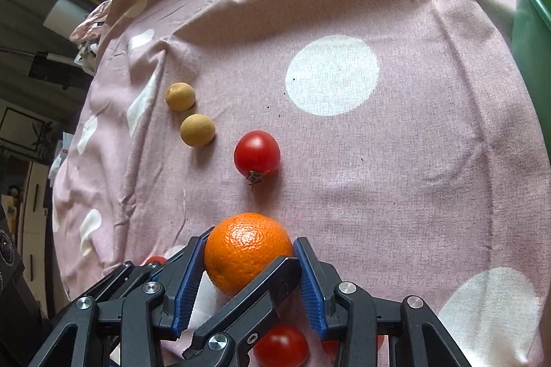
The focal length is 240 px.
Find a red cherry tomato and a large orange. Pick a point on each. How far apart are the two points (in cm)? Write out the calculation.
Red cherry tomato: pixel (281, 351), depth ≈ 9.2 cm
Large orange: pixel (241, 247), depth ≈ 10.0 cm
Offset across the image ≈ 5.7 cm
Depth offset = 10.0 − 9.2 = 0.8 cm
Total distance = √(offset across the image² + depth offset²) = √(5.7² + 0.8²) = 5.8 cm
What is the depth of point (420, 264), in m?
0.089
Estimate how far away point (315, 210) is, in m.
0.127
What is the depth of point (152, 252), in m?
0.179
